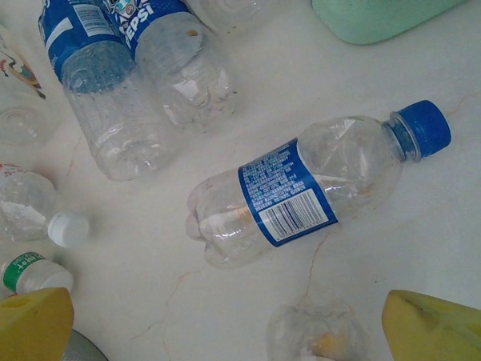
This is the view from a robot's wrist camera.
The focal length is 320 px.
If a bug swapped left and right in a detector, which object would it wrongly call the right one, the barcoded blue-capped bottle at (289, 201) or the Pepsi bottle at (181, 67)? The Pepsi bottle.
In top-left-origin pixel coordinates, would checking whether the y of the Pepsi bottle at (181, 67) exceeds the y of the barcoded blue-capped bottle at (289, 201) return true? No.
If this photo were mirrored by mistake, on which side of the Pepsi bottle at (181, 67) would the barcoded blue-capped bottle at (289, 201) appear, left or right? Left.
